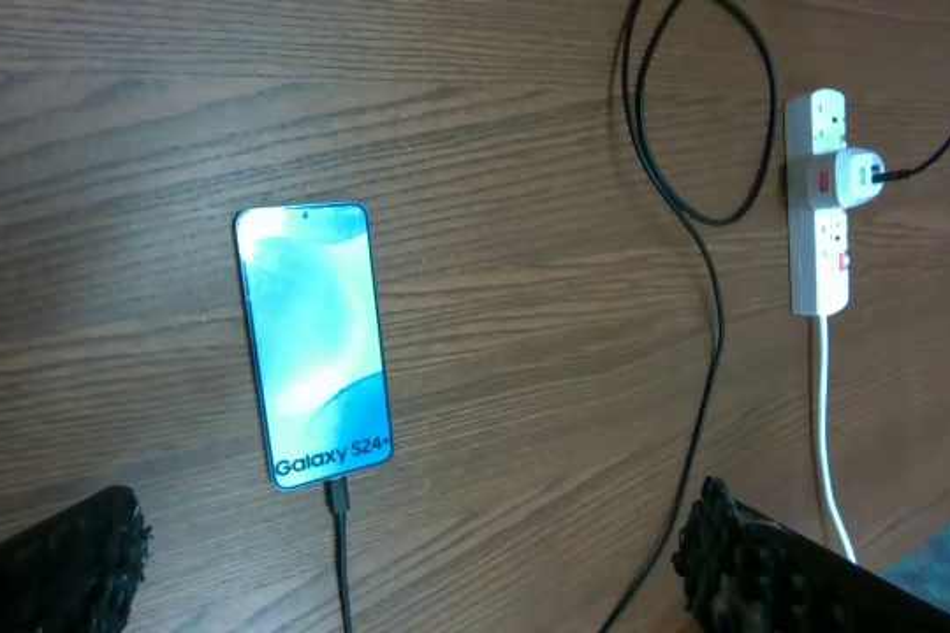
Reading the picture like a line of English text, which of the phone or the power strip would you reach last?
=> the power strip
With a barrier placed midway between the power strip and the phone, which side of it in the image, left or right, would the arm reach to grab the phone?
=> left
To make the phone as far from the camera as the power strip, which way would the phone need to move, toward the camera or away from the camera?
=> away from the camera
